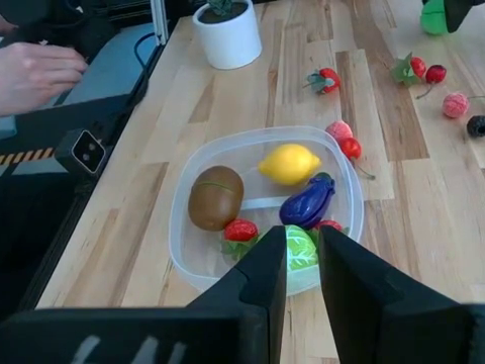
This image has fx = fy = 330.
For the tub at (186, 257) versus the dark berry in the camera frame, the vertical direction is down.
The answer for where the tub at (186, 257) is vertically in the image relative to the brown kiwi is down.
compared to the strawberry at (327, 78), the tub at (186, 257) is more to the left in this shot.
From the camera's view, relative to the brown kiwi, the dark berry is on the right.
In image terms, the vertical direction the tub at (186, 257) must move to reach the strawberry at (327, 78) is up.
